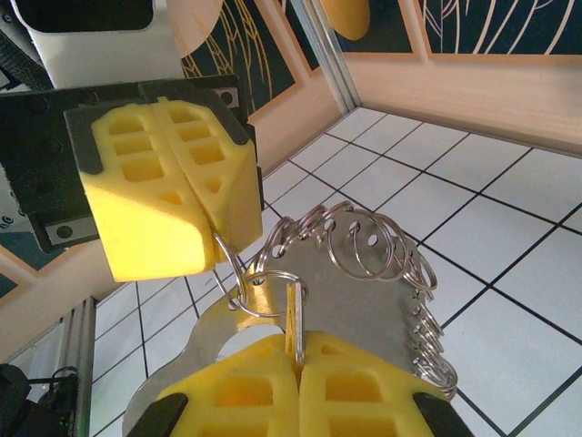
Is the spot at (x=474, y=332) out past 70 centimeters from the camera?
No.
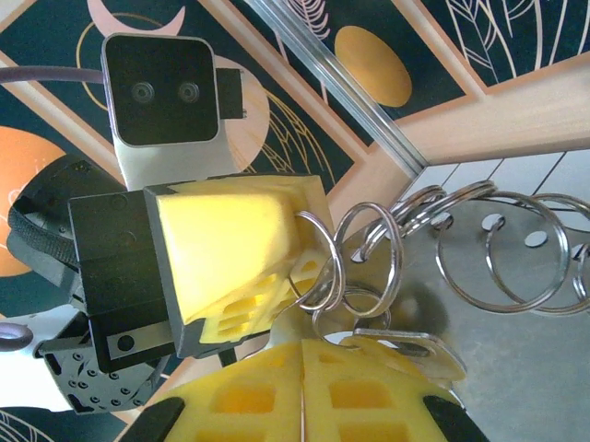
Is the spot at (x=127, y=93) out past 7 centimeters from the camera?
Yes.
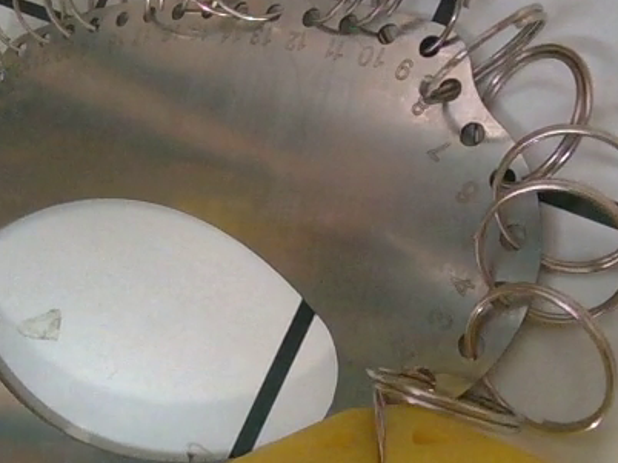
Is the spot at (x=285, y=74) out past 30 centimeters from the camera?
No.
